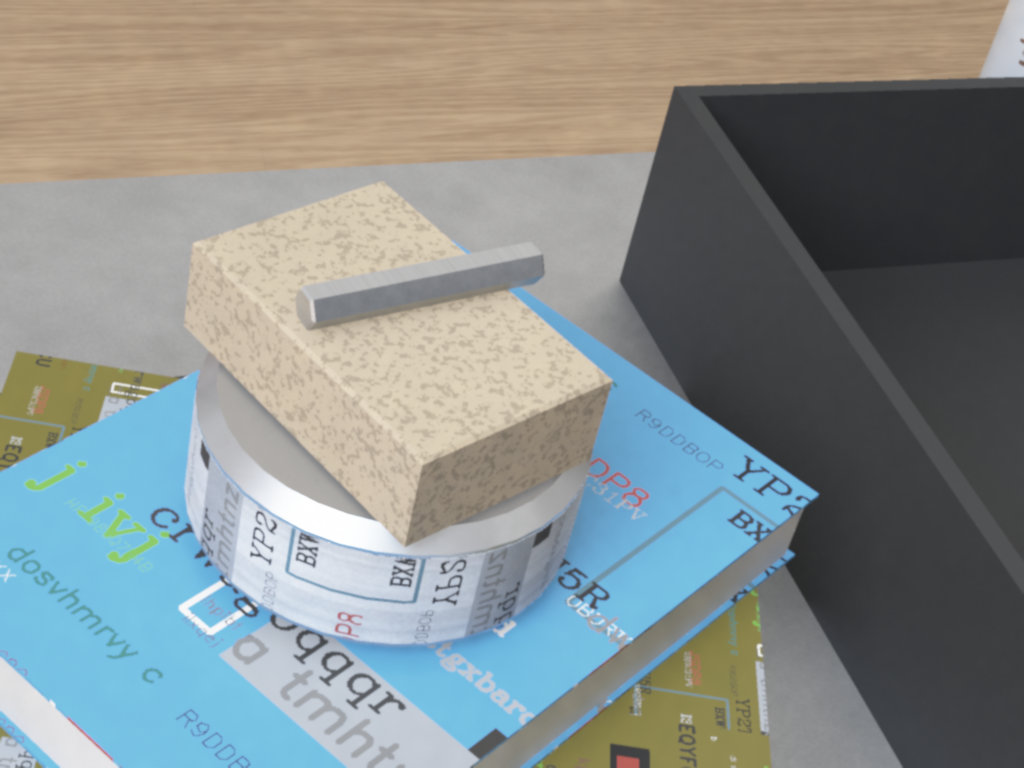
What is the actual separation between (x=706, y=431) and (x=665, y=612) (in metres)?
0.064

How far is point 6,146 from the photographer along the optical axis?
2023mm

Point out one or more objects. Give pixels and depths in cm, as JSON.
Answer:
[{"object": "box", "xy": [398, 379], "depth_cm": 38.2}]

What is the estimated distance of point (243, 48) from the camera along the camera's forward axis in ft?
7.383

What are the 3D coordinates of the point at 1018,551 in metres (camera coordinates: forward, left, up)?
(0.572, -0.147, -0.049)

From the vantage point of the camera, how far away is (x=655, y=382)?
0.491 metres

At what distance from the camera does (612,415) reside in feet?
1.567

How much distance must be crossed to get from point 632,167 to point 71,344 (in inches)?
8.71

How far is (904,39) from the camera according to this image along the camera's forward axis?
2.569m

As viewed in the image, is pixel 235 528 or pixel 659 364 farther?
pixel 659 364

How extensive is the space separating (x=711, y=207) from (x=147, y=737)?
26.5 centimetres

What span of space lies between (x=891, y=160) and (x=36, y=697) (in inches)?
13.99

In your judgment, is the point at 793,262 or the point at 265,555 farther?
the point at 793,262

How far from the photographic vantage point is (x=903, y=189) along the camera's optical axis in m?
0.648

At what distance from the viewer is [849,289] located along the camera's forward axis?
65.6 centimetres

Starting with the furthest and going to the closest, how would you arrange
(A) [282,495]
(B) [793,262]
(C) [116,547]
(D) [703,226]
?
(D) [703,226] → (B) [793,262] → (C) [116,547] → (A) [282,495]

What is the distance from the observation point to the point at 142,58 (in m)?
2.195

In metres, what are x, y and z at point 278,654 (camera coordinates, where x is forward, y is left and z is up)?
(0.401, 0.048, -0.055)
